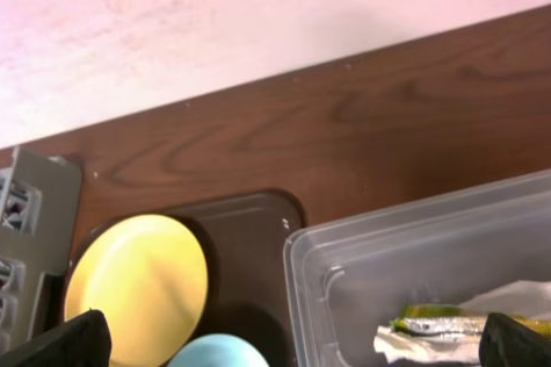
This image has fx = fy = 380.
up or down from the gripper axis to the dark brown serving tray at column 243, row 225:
down
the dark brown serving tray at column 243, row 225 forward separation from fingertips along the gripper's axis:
329 millimeters
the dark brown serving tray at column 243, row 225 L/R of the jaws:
left
